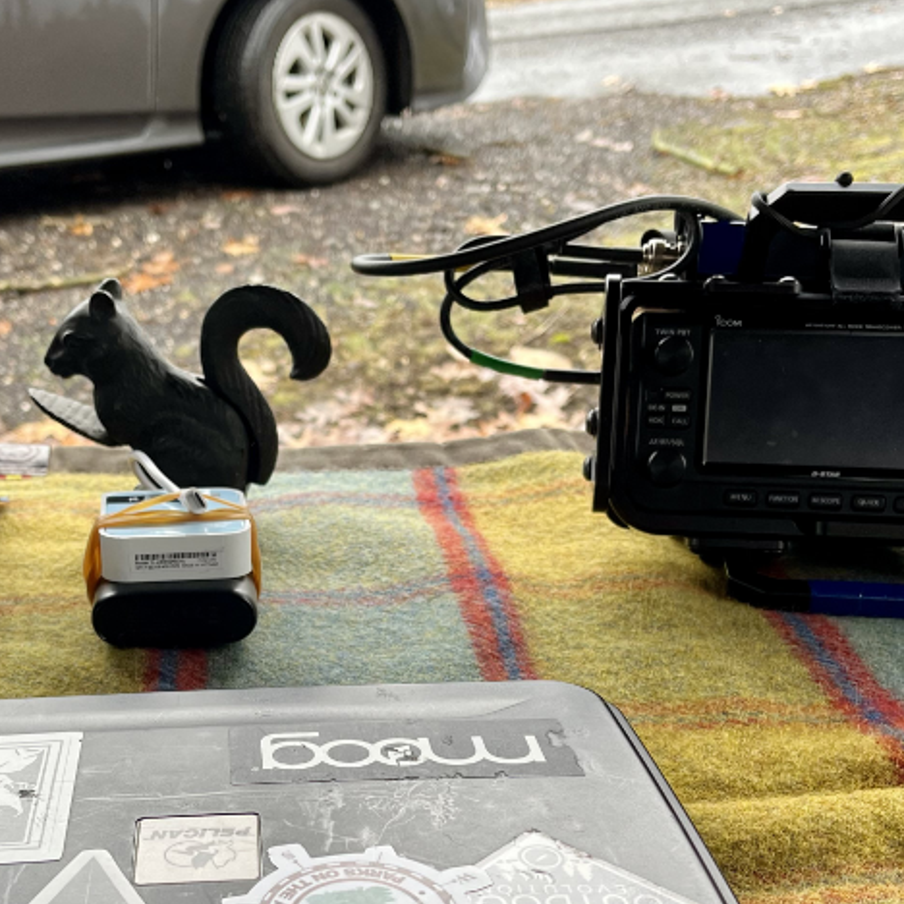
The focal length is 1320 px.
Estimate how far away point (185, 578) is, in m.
0.765
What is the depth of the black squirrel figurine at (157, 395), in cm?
88.1
